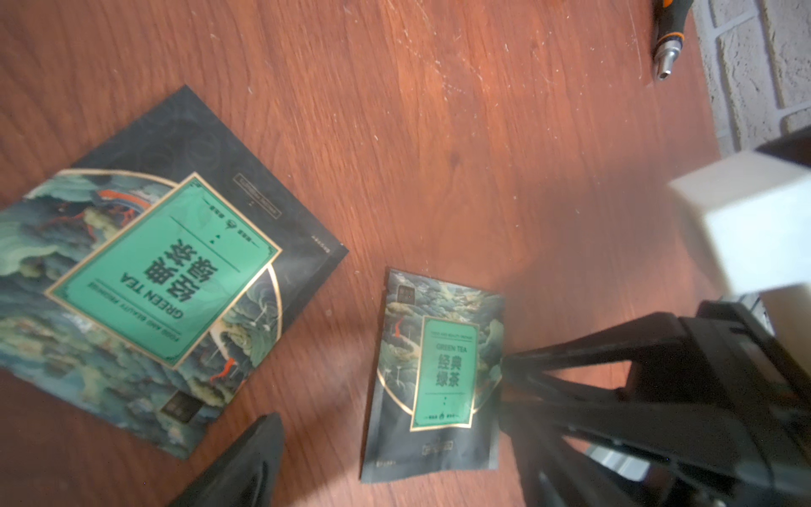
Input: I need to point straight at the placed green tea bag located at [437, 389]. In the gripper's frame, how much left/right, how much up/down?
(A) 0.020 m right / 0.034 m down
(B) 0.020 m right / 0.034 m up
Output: (A)
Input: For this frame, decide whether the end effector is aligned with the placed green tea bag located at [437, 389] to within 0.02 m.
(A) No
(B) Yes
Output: (A)
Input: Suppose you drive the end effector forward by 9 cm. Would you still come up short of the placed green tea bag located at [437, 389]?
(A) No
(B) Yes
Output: (A)
